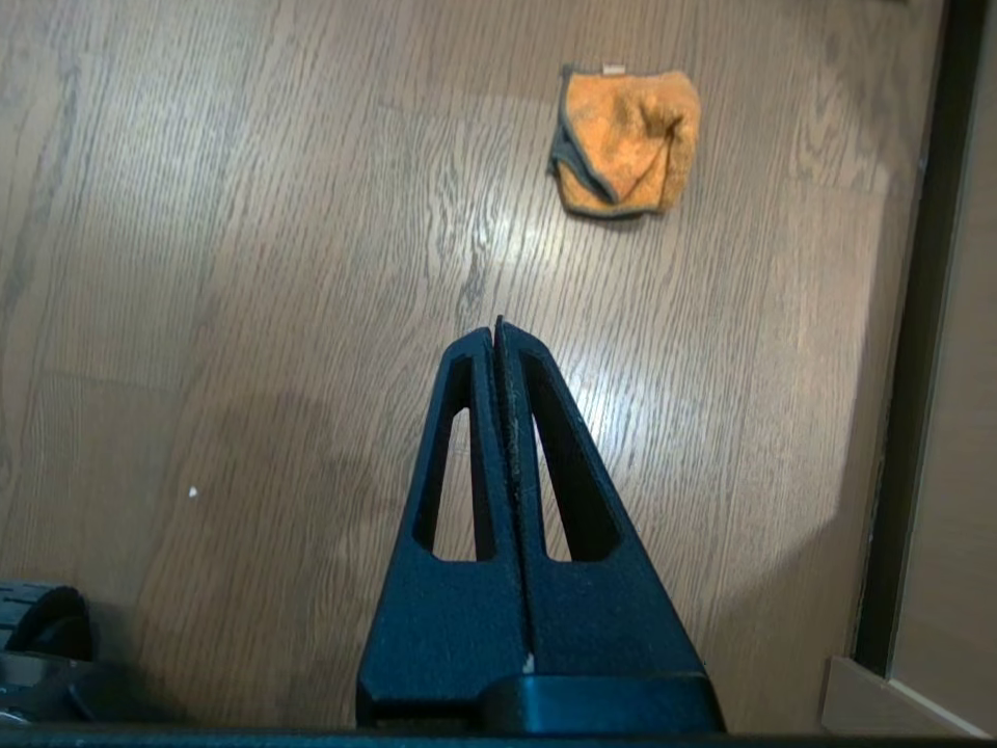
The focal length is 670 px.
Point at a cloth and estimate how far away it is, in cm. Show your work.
Location: (629, 115)
Edge pixels: (553, 143), (696, 144)
Apparent size = sqrt((696 - 553)^2 + (144 - 143)^2) = 143 px
True size ≈ 12.5 cm
Depth = focal length * true size / apparent size = 670 * 12.5 / 143 = 58.6 cm
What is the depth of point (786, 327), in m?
0.605
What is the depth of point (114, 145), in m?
0.619
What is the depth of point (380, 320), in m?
0.605
